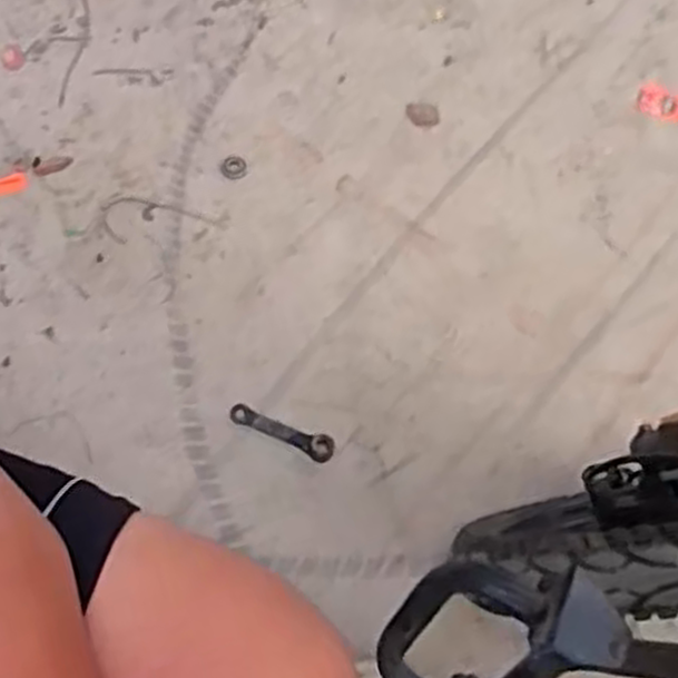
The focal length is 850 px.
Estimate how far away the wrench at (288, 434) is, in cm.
98.2
